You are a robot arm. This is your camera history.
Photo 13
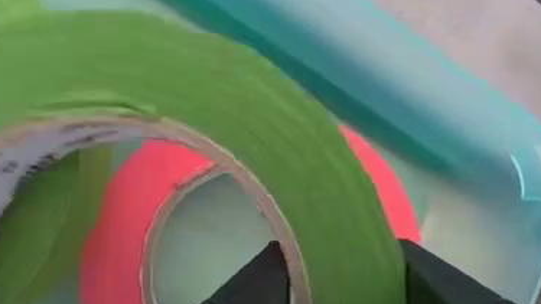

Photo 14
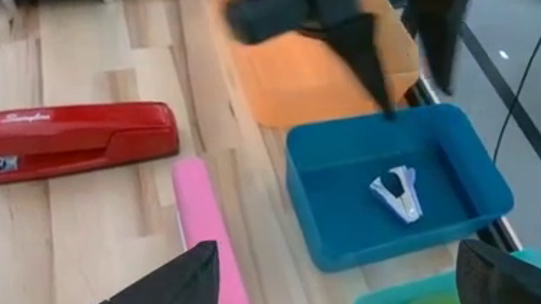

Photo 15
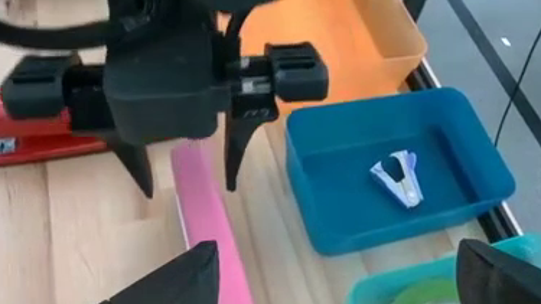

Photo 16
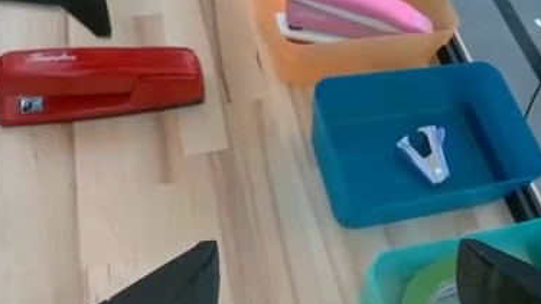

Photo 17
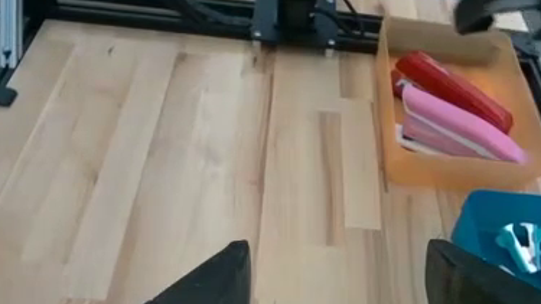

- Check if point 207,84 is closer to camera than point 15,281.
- no
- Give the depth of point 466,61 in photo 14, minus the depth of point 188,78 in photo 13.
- 1.770 metres
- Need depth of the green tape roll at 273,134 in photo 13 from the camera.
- 0.094 metres
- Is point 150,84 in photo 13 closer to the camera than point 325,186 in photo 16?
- yes
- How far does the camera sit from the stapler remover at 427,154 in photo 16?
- 0.447 metres
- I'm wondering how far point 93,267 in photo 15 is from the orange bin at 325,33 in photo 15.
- 0.368 metres
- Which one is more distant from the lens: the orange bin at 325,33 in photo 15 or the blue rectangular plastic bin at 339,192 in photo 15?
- the orange bin
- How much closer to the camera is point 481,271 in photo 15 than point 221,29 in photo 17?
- 0.614 metres
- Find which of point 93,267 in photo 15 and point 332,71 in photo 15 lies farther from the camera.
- point 332,71 in photo 15
